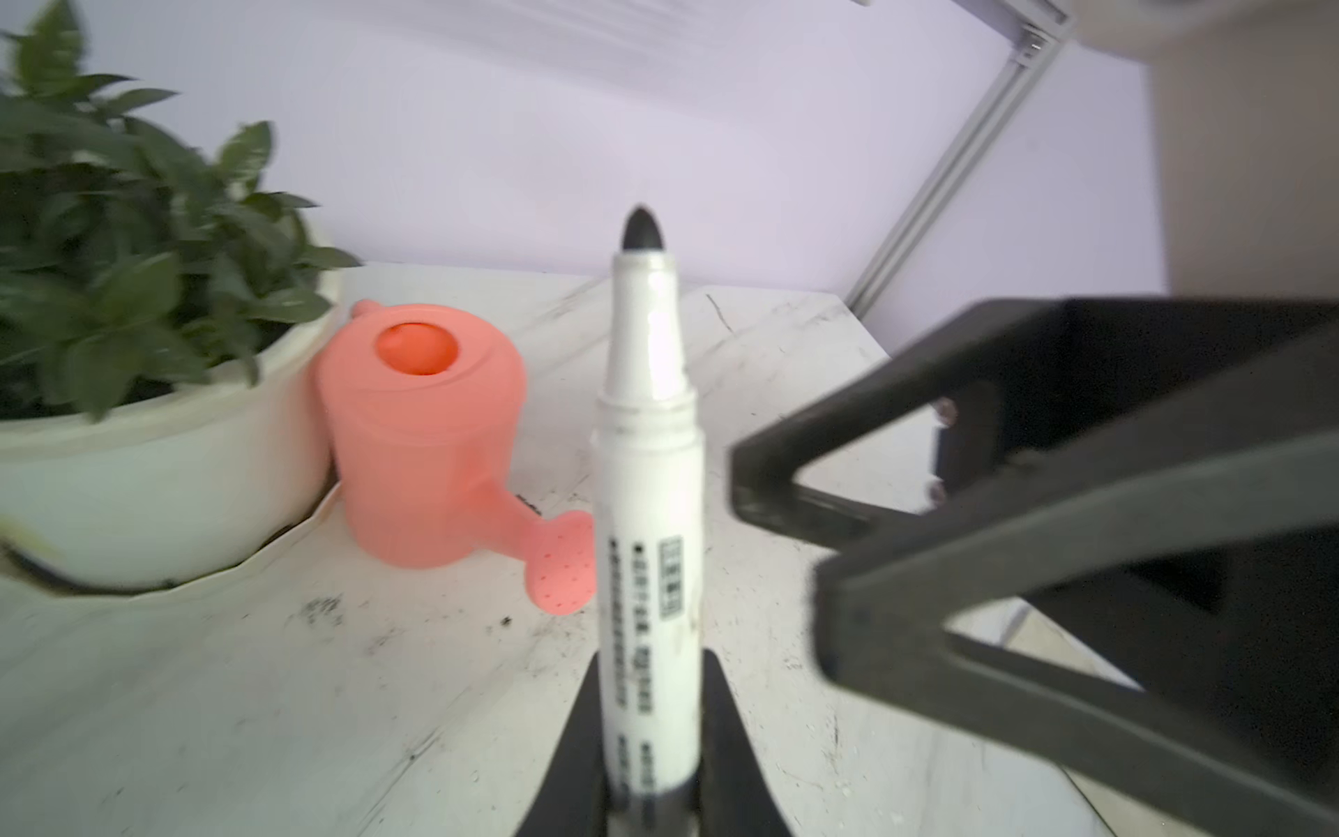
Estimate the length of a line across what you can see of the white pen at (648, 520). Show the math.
True span ≈ 1.2 cm
Endpoints: (595, 522), (702, 520)
Apparent span = √((702 − 595)² + (522 − 520)²) = 107 px
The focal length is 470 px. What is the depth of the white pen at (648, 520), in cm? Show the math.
Depth = focal length × true span ÷ apparent span = 470 × 1.2 ÷ 107 = 5.3 cm
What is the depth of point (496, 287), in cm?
48.1
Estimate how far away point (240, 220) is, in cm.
17.4
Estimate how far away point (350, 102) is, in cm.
36.1
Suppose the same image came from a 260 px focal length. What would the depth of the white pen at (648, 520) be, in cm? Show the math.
Depth = focal length × true span ÷ apparent span = 260 × 1.2 ÷ 107 = 2.9 cm
